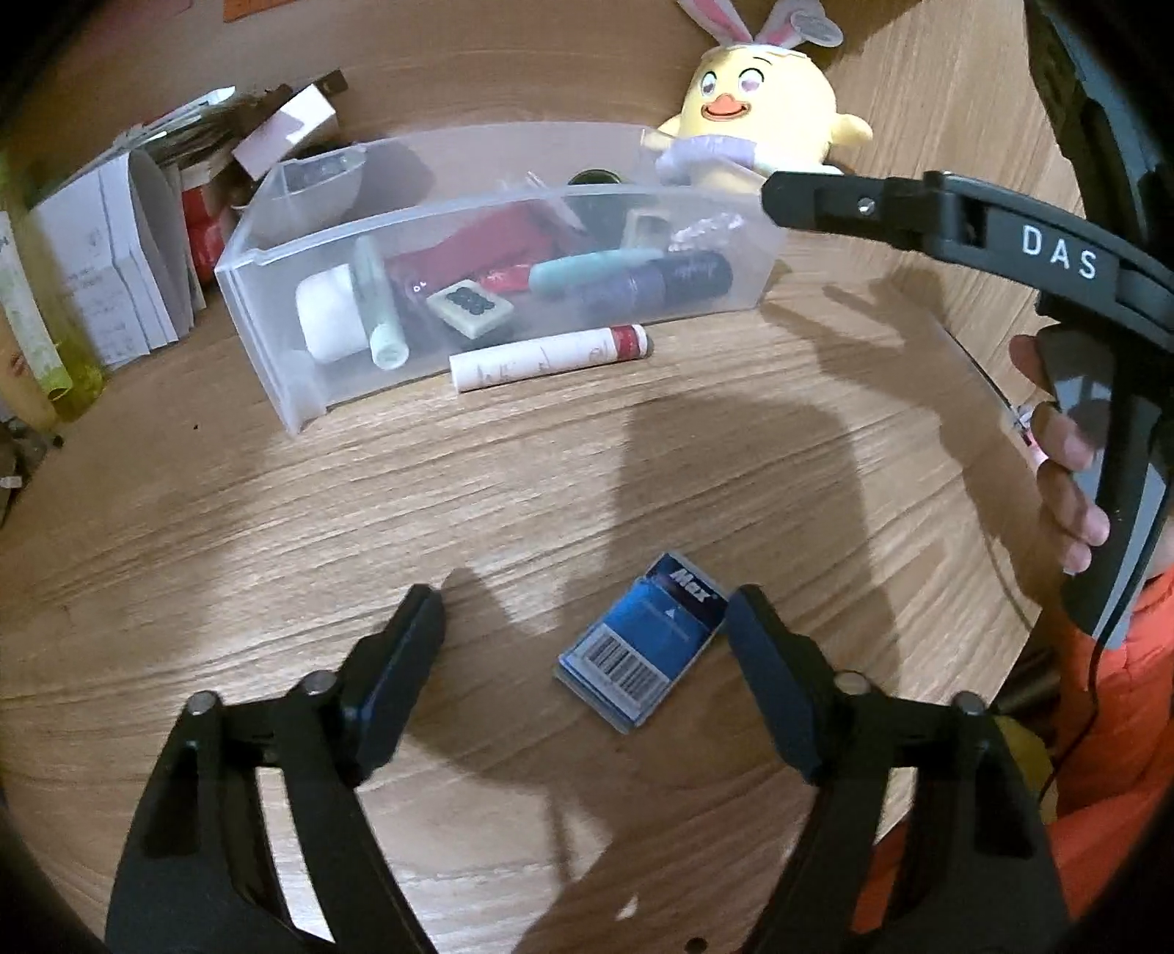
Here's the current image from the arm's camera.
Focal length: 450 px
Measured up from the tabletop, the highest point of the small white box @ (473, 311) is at 41 millimeters.
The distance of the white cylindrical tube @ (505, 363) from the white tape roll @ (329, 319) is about 70 millimeters.
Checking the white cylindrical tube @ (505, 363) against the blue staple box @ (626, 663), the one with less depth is the blue staple box.
